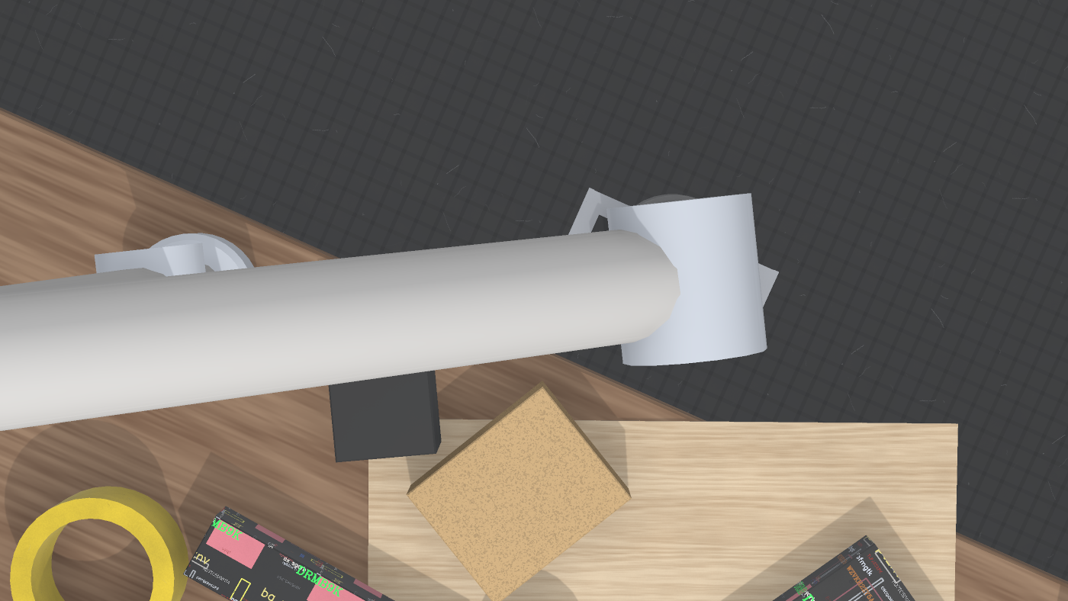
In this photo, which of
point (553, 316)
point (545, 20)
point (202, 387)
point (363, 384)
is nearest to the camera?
point (202, 387)

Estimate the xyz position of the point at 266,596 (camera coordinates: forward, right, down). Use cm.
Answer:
(115.0, -16.7, 18.5)

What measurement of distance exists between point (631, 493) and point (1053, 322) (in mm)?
1004

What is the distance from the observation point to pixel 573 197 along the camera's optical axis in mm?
2036

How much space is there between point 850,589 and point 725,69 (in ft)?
3.198

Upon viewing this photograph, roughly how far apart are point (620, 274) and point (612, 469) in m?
0.458

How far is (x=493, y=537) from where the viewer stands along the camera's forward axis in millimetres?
1143

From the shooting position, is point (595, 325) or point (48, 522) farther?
point (48, 522)

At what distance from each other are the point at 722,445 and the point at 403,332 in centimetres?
52.8

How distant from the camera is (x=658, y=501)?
1184mm

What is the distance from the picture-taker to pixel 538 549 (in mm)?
1143

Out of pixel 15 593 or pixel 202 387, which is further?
pixel 15 593

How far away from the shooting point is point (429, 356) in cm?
70.2

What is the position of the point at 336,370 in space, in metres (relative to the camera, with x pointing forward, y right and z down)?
(0.683, -0.073, 0.026)

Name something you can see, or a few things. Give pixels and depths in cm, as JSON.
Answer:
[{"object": "cube", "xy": [385, 417], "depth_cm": 112.0}]

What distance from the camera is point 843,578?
1.157 metres

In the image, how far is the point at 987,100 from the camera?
6.658 ft

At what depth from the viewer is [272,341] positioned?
66.2 centimetres
